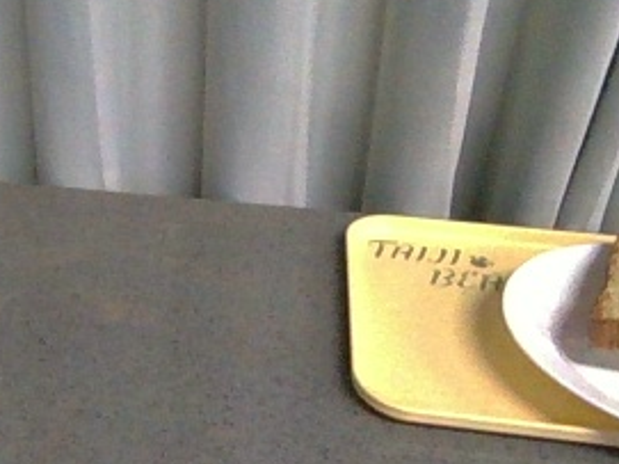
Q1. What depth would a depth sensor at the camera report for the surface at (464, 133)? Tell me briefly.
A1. It's 28.0 inches away.

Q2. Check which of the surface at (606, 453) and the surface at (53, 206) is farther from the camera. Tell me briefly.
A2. The surface at (53, 206) is further.

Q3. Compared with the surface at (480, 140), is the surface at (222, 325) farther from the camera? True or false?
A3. False.

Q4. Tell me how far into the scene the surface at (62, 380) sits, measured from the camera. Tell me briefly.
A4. Somewhere near 19.5 inches.

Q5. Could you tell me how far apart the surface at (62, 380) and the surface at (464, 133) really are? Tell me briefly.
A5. approx 14.3 inches

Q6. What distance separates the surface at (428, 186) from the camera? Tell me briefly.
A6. About 27.5 inches.

